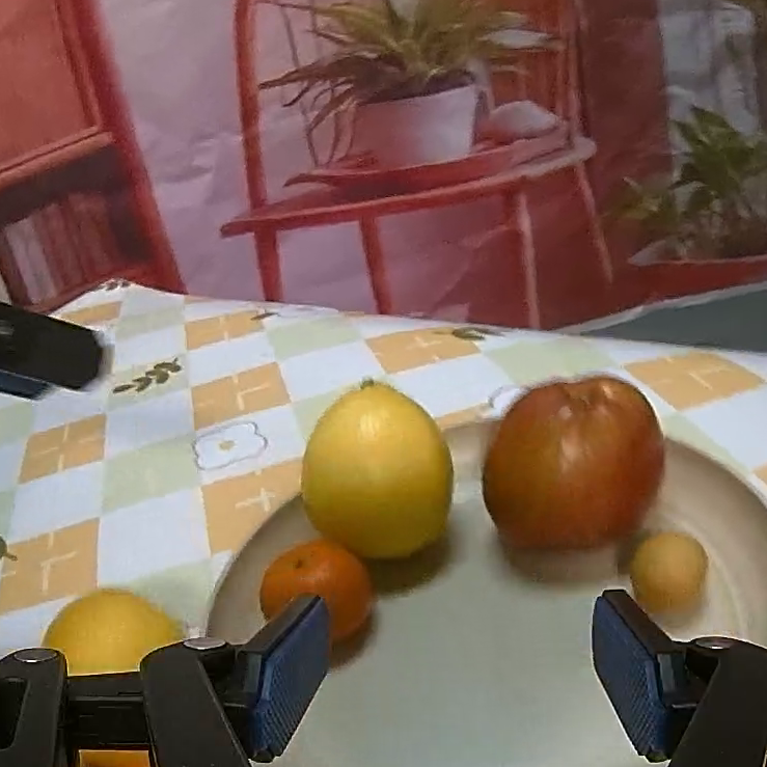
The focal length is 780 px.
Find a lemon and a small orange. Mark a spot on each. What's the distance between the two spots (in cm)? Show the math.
Lemon: at (379, 461), depth ≈ 26.8 cm
Small orange: at (321, 569), depth ≈ 25.1 cm
Gap in the image plane ≈ 3.9 cm
Depth gap = 26.8 - 25.1 = 1.7 cm
Total distance = √(gap in the image plane² + depth gap²) = √(3.9² + 1.7²) = 4.3 cm
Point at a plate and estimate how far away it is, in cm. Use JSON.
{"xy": [465, 705], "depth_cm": 23.3}
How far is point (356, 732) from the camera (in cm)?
22.9
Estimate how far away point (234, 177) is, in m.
0.81
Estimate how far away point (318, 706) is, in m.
0.24
